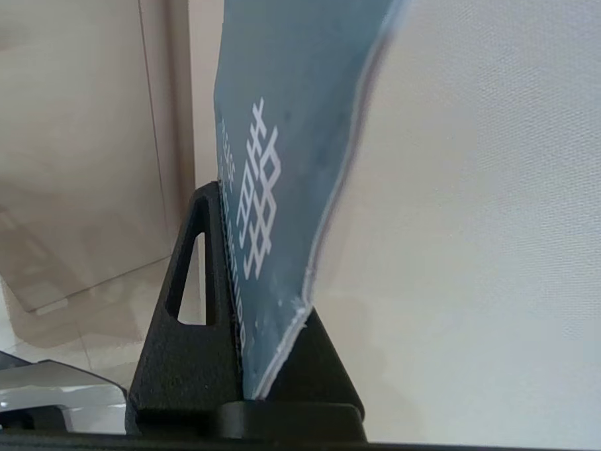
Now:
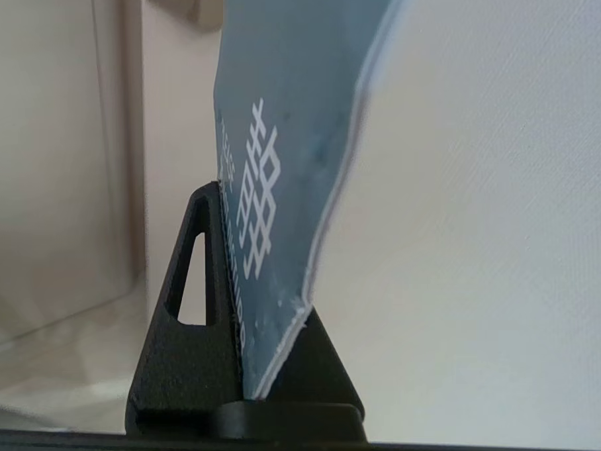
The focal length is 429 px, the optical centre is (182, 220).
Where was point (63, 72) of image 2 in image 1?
[105, 19]
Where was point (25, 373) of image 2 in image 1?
[80, 330]
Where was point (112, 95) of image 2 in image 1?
[157, 42]
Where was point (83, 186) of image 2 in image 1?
[129, 142]
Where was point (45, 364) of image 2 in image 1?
[98, 321]
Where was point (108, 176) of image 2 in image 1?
[154, 131]
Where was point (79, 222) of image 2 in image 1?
[127, 180]
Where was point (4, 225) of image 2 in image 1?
[52, 185]
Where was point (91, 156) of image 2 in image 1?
[137, 110]
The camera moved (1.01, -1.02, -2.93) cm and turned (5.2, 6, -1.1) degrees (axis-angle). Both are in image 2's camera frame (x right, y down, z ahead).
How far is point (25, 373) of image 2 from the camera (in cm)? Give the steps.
Match in image 1: (80, 330)
Lens distortion: small
Without the rotation = (80, 330) rotated by (-5.2, -6, 1.1) degrees = (25, 374)
Disparity in y = 374 − 373 = 1 px, too small to triangulate
Depth ≈ 101.4 cm
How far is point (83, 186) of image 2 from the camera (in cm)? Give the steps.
Match in image 1: (129, 142)
Lens distortion: small
Without the rotation = (129, 142) rotated by (-5.2, -6, 1.1) degrees = (85, 179)
Disparity in y = 179 − 186 = -7 px, too small to triangulate
Depth ≈ 82.4 cm
